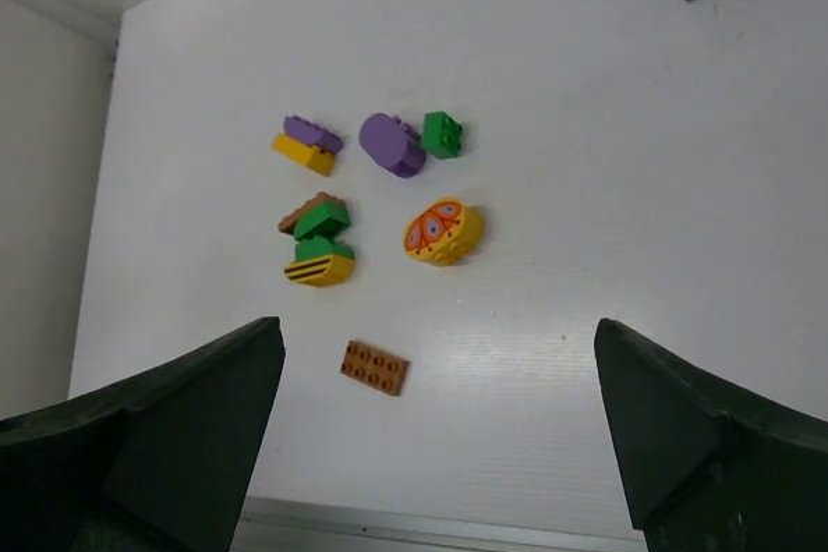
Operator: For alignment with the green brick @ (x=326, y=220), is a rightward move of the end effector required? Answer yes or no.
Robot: no
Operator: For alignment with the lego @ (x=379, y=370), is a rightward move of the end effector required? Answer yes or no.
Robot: no
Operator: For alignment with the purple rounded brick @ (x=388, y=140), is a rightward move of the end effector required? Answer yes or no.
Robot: no
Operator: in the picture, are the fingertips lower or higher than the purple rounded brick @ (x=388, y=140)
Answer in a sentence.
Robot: In the picture, the fingertips appear lower than the purple rounded brick @ (x=388, y=140).
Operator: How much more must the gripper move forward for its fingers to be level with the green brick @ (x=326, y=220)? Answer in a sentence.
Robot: Depth-wise, along the approach, the green brick @ (x=326, y=220) lies in front of the fingers by 0.278 m.
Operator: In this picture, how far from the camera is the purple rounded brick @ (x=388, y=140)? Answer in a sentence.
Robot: The distance from the camera to the purple rounded brick @ (x=388, y=140) comes out to 0.492 m.
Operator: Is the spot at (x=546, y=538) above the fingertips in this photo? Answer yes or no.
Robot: No.
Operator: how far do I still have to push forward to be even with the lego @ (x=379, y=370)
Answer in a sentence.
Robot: The axial distance from the jaws to the lego @ (x=379, y=370) is 0.153 m.
